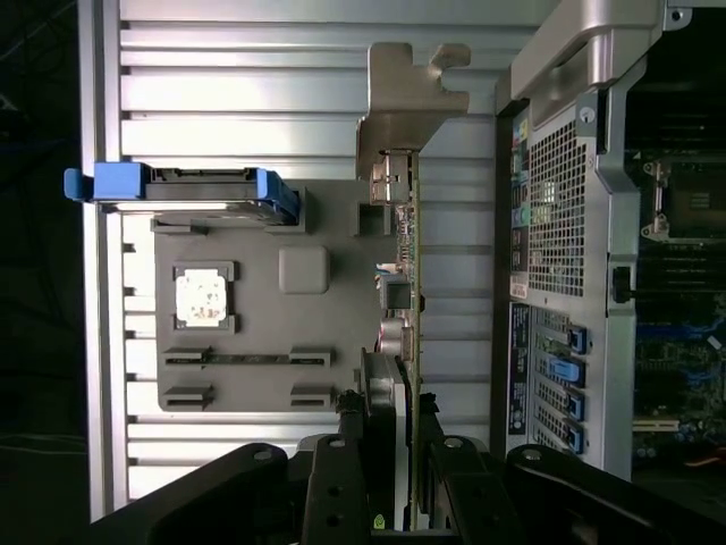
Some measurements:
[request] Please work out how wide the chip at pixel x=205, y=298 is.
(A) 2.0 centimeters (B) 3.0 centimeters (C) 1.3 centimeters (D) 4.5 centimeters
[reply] (D)
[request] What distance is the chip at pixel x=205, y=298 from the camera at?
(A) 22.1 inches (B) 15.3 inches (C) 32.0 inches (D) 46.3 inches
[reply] (B)
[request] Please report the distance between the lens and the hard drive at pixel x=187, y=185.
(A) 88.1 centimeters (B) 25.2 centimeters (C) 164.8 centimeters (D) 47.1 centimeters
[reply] (B)
